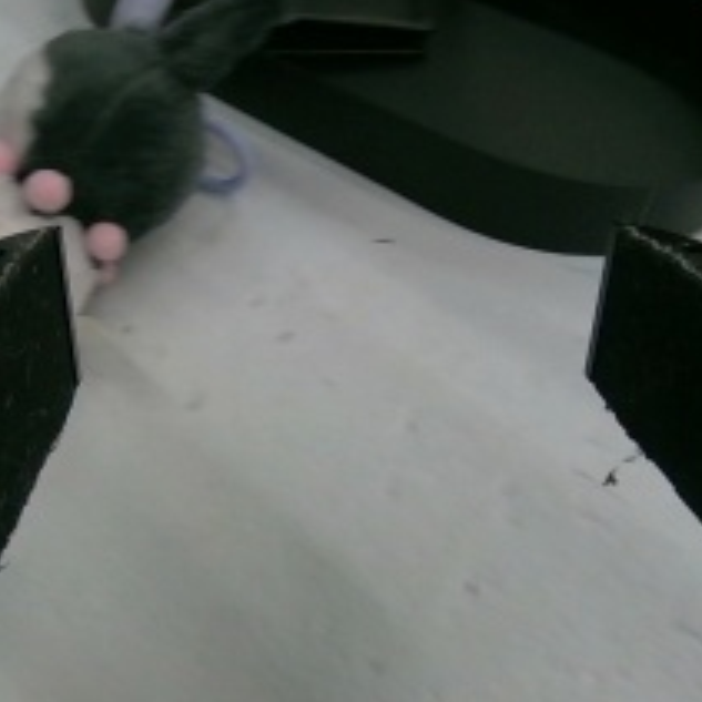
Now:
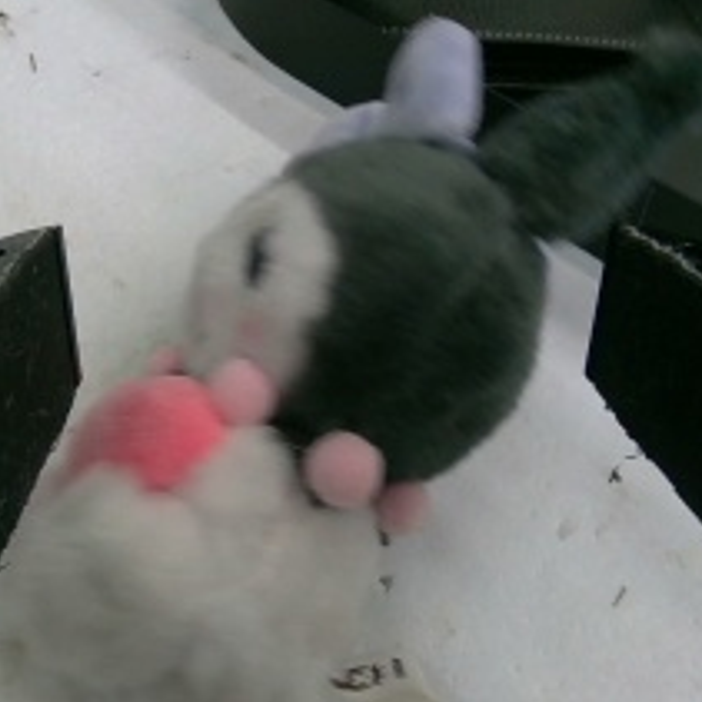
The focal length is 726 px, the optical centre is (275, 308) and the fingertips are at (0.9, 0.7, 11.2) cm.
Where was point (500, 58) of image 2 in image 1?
[287, 37]
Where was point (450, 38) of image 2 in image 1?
out of view
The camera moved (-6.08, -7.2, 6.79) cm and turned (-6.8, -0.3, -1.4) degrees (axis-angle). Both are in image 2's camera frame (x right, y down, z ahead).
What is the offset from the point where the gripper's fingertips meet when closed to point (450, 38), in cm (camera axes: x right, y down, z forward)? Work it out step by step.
Same point in image 1: out of view, so can't triangulate
Depth ~ 12.2 cm
Right of the camera = (x - centre x) * depth / focal length = (450 - 275) * 12.2 / 726 = 2.9 cm
Down from the camera = (y - centre y) * depth / focal length = (38 - 308) * 12.2 / 726 = -4.5 cm
From the fingertips = (right, down, depth) - fingertips = (2.9, -4.5, 12.2) - (0.9, 0.7, 11.2) = (2.0, -5.2, 1.0) cm
Would closing now pinch that exact spot? no
